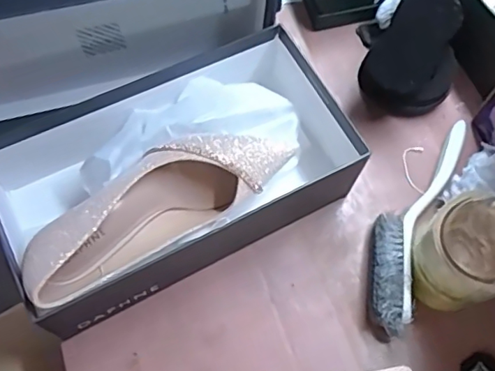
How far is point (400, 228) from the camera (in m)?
0.492
